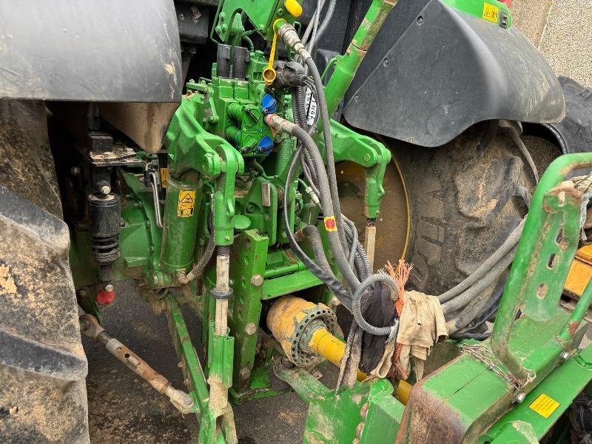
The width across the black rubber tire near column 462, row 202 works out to 63 centimeters.
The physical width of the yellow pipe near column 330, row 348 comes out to 8 centimeters.
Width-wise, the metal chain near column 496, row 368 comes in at 2 centimeters.
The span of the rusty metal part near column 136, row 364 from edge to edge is 5 centimeters.
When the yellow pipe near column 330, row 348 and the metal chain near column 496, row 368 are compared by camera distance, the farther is the yellow pipe.
